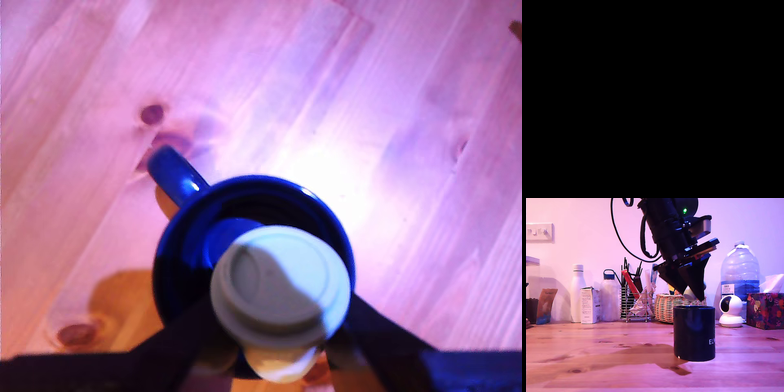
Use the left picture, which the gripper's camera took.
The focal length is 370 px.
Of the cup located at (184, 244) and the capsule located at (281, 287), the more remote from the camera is the cup.
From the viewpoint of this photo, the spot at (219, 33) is 26 cm away.
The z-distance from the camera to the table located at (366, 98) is 25 cm.
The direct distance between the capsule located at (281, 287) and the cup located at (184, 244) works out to 9 cm.
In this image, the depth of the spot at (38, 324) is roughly 23 cm.
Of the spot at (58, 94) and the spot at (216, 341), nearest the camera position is the spot at (216, 341).
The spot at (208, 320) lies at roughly 10 cm from the camera.
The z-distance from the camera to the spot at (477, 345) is 24 cm.
